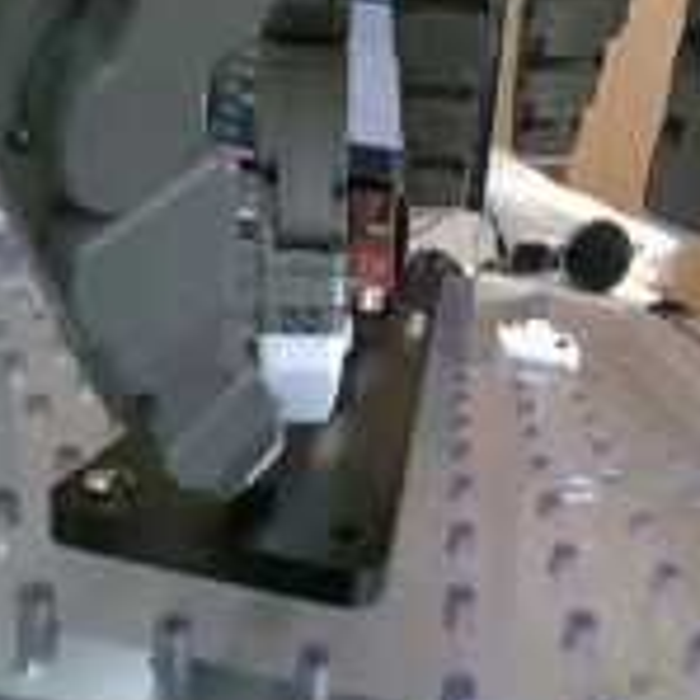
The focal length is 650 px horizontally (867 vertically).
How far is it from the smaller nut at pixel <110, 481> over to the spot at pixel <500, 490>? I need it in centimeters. 10.0
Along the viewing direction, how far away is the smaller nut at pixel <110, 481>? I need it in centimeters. 13.9
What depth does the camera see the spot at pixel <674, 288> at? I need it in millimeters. 2606
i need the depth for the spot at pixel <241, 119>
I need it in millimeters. 1263
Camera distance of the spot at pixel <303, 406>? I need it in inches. 7.2
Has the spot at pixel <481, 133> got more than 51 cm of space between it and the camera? Yep.
